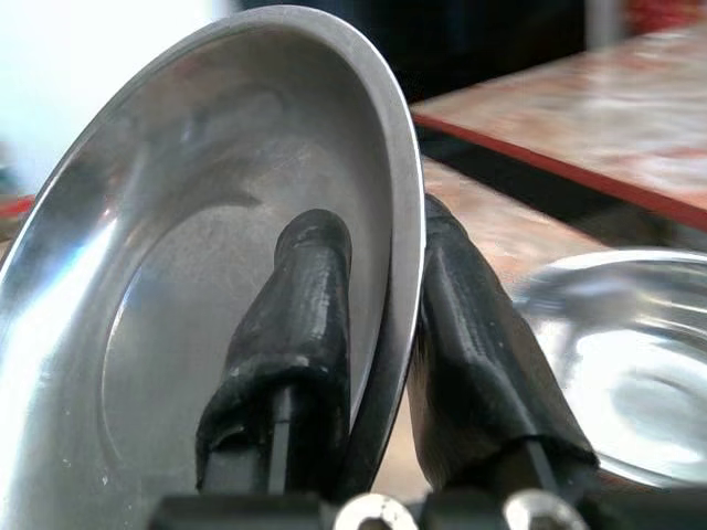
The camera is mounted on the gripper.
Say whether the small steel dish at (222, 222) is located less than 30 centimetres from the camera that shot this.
Yes.

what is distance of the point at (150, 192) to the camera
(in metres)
0.181 metres.

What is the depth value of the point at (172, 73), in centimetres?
16.1 centimetres.

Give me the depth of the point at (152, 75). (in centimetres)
16.6 centimetres.

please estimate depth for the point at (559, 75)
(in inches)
37.3 inches.

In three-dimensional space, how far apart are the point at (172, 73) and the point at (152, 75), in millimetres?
10 millimetres.

